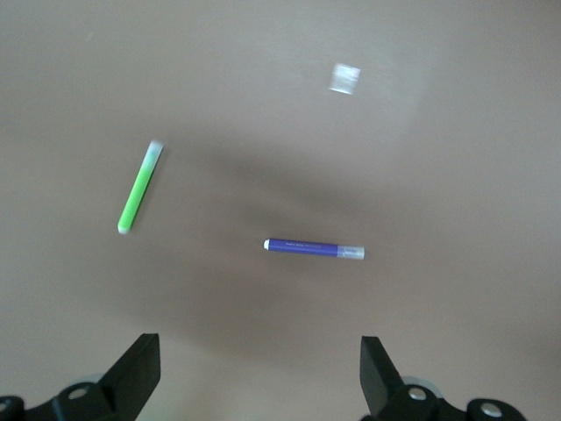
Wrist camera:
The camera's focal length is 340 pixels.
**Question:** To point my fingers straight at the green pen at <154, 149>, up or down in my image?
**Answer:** up

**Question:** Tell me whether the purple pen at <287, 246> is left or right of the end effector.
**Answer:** right

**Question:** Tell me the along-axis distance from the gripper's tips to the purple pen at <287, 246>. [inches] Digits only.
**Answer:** 11.5

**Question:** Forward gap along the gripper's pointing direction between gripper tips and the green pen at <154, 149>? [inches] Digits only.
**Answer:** 11.2

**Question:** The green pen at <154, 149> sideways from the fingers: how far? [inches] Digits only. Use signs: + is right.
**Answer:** -6.1

